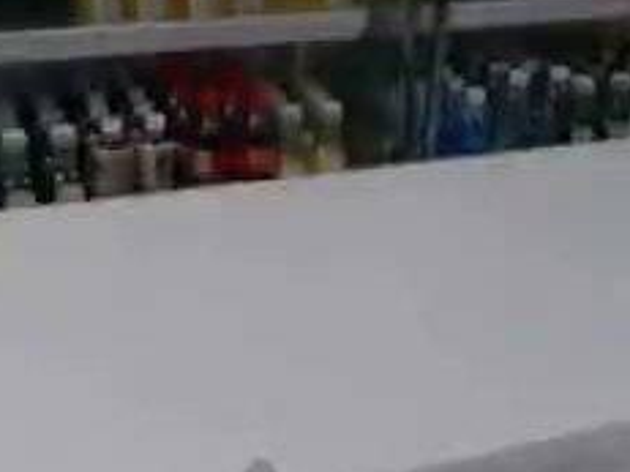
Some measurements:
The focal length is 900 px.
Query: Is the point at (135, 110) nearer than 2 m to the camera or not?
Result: yes
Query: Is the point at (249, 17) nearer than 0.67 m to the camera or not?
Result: no
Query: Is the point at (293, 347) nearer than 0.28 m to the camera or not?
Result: no
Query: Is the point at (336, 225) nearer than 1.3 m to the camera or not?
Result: yes
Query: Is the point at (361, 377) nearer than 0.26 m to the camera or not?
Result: no
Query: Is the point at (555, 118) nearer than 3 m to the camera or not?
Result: yes
